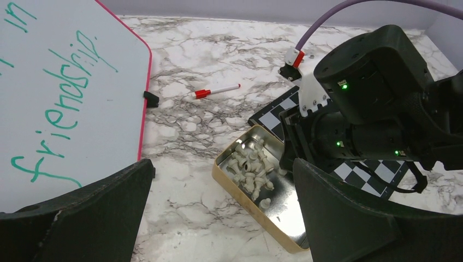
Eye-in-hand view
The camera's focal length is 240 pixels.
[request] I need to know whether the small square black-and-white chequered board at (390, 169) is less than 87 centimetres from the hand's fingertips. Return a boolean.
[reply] True
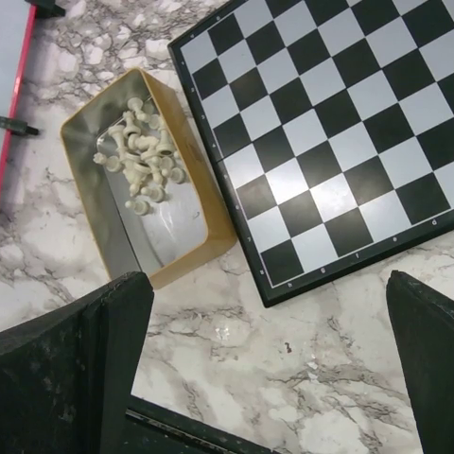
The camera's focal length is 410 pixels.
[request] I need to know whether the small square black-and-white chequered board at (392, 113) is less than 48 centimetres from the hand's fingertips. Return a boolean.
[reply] True
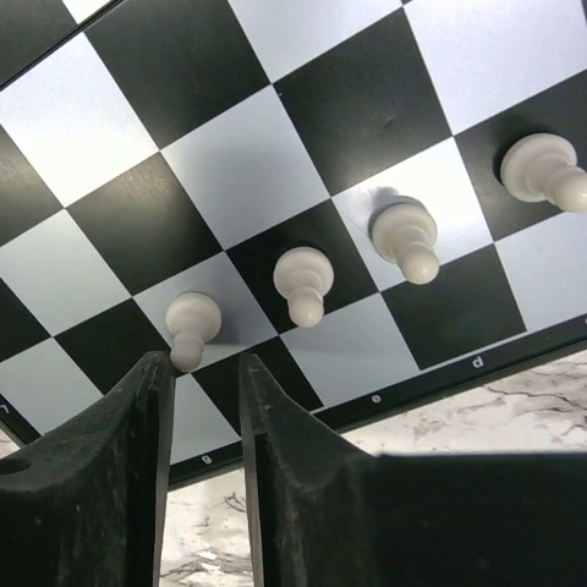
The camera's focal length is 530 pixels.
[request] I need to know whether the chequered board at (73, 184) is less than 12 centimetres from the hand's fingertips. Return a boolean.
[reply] True
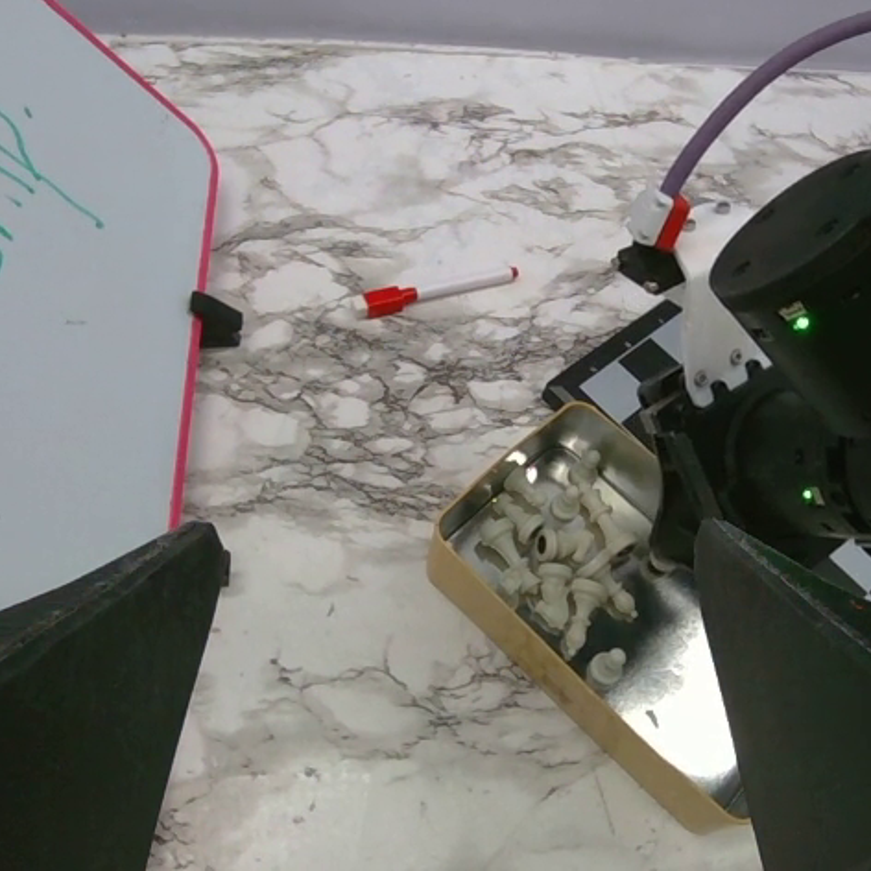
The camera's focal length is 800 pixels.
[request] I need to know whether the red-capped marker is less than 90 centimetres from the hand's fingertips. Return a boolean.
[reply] True
